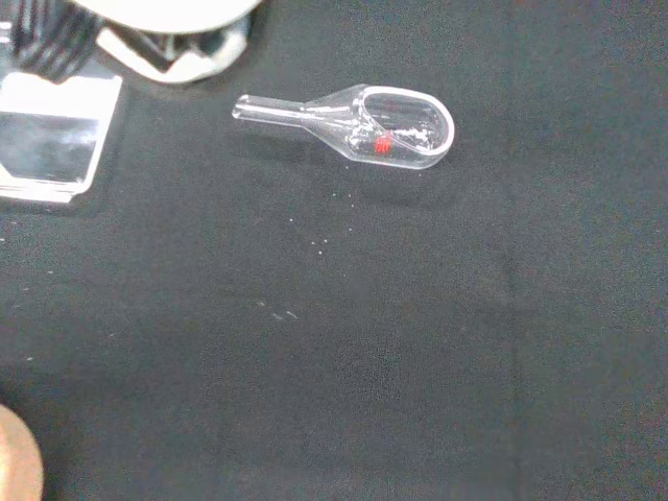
1. Looking at this photo, what's the depth of the surface at (568, 452)?
Approx. 26.9 cm
2. Looking at this photo, what's the depth of the surface at (405, 221)?
Approx. 31.2 cm
3. Looking at this photo, what's the depth of the surface at (364, 414)?
Approx. 27.3 cm
4. Looking at this photo, what's the depth of the surface at (303, 286)?
Approx. 29.2 cm
